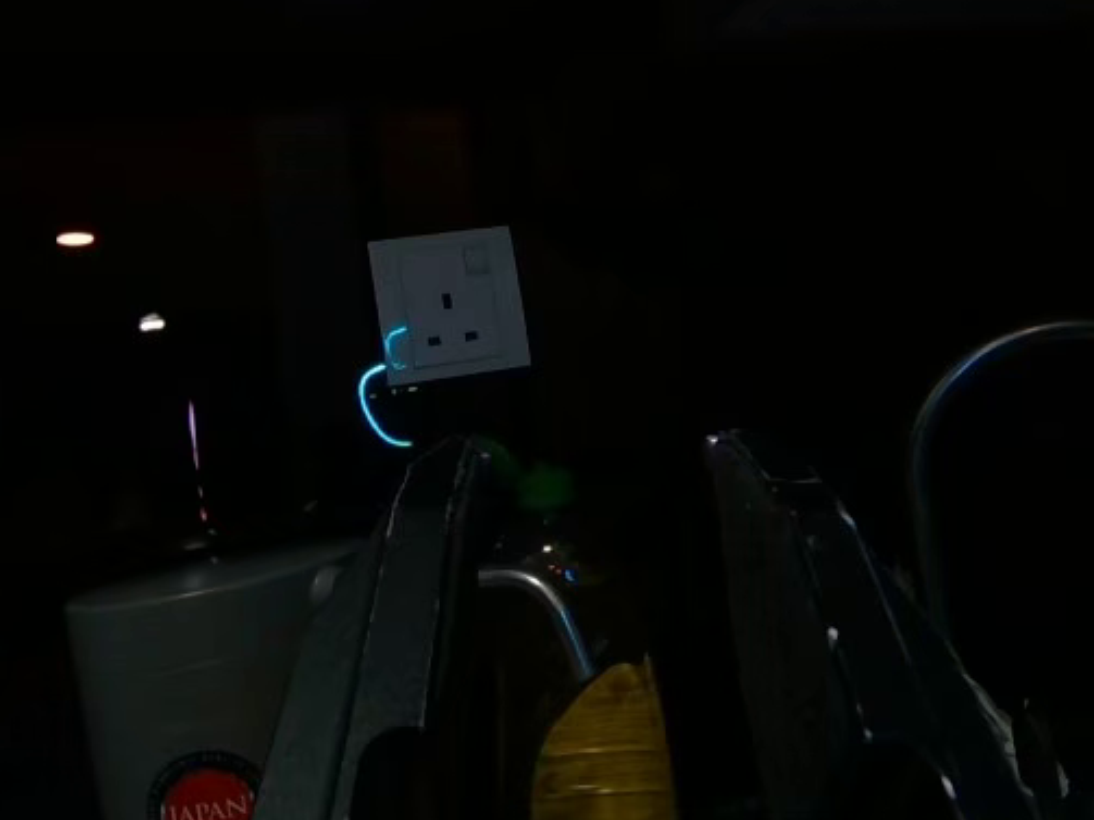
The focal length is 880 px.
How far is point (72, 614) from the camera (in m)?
0.360
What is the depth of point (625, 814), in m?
0.427
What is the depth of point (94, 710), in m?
0.352
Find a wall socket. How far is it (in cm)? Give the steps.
Pixel: (449, 299)
Endpoints: (379, 314), (519, 294)
Size in the image = √((519 - 379)² + (314 - 294)²) = 141 px
Actual size ≈ 8.3 cm
Depth = focal length · actual size / size in the image = 880 · 8.3 / 141 = 51.8 cm
